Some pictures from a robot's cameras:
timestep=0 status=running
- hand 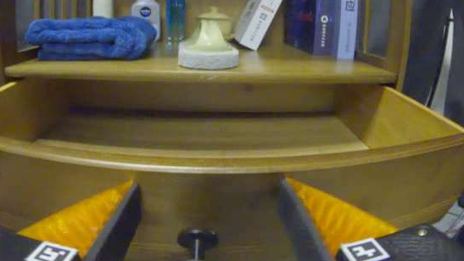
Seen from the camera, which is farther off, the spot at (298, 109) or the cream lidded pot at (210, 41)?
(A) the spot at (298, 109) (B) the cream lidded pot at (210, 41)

(A)

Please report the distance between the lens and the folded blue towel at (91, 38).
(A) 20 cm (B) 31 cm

(B)

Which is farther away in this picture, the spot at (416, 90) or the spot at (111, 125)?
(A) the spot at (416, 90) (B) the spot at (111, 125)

(A)

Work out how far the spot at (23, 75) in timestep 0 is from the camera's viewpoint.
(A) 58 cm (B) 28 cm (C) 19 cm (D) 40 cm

(B)

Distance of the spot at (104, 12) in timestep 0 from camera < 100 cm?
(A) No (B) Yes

(B)

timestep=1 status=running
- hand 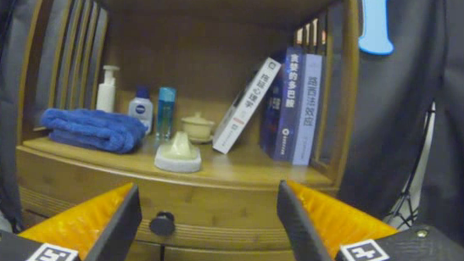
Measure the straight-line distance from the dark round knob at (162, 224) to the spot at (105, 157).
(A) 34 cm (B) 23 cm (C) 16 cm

(C)

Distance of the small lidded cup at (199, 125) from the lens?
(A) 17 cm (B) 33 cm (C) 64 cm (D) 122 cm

(C)

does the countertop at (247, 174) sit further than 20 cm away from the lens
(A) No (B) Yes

(B)

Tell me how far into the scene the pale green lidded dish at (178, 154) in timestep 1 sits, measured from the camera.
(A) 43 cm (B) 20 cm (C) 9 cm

(A)

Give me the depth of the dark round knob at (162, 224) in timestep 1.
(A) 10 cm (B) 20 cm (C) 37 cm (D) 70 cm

(C)

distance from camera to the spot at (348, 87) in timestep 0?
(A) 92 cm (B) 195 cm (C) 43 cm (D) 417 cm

(C)

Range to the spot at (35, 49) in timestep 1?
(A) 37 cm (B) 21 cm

(A)

